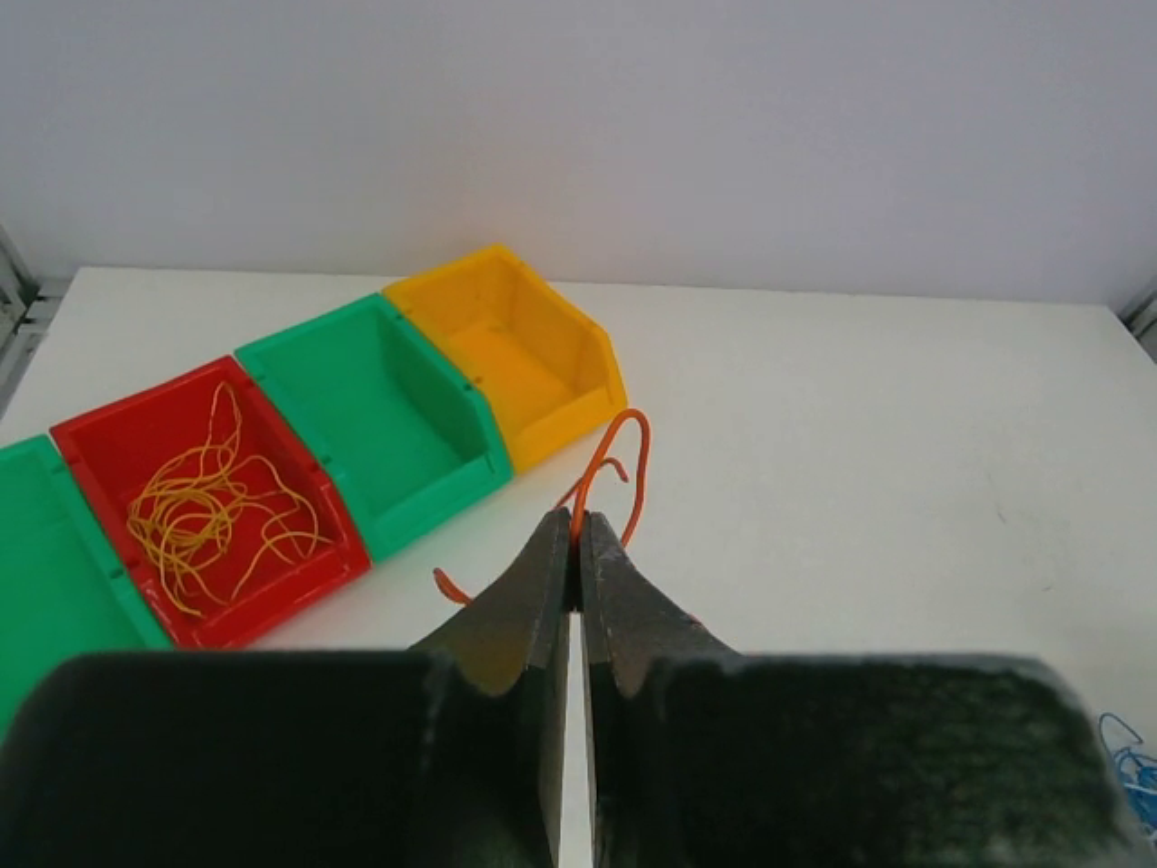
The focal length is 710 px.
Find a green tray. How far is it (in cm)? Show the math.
Location: (404, 434)
Endpoints: (319, 317), (453, 514)
Apparent size = √((453 - 319)² + (514 - 317)²) = 238 px
True size ≈ 18.3 cm
Depth = focal length · true size / apparent size = 710 · 18.3 / 238 = 54.6 cm
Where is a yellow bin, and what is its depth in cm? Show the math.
Location: (539, 360)
Endpoints: (456, 260), (584, 433)
Apparent size = √((584 - 456)² + (433 - 260)²) = 215 px
True size ≈ 18.3 cm
Depth = focal length · true size / apparent size = 710 · 18.3 / 215 = 60.4 cm
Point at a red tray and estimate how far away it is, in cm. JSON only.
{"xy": [114, 447], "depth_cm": 47.2}
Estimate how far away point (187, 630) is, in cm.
40.6
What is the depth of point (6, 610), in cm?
44.4
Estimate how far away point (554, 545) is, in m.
0.120
